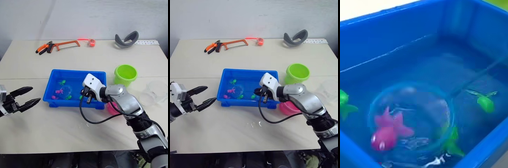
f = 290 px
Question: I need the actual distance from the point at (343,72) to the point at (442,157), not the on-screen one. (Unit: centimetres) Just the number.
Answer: 13.2

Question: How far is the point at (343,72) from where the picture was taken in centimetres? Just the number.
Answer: 28.7

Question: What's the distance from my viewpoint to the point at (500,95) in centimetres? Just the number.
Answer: 33.0

